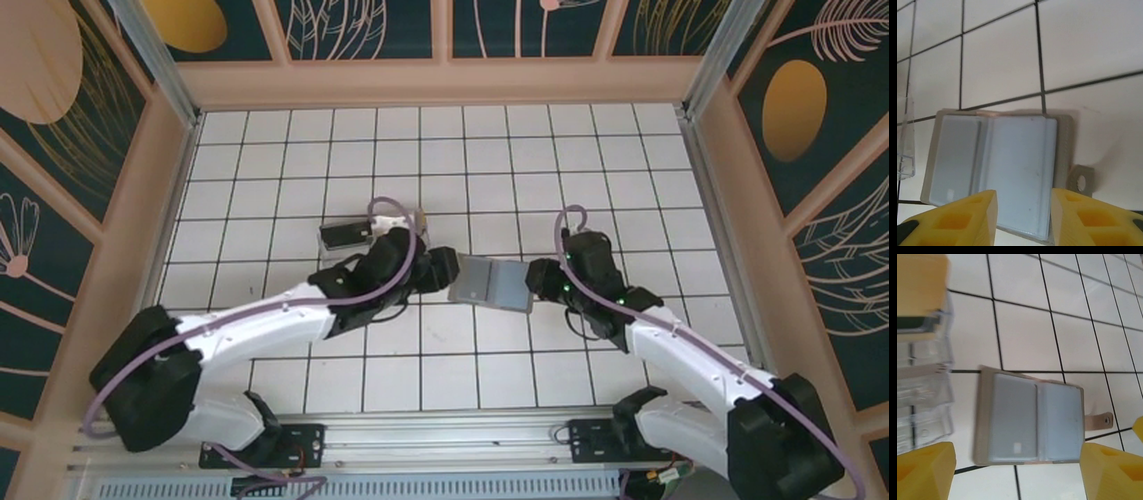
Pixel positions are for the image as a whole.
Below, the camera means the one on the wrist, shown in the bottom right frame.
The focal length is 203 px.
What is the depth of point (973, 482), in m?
0.196
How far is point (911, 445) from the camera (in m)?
0.178
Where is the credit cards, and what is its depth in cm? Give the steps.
Pixel: (1028, 423)
Edge pixels: (1028, 464), (1034, 378)
Size in pixels = sqrt((1034 - 1028)^2 + (464 - 378)^2) = 86 px
Actual size: about 10.0 cm
Distance from the camera = focal length * actual size / size in pixels = 203 * 10.0 / 86 = 23.6 cm
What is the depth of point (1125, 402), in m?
0.356
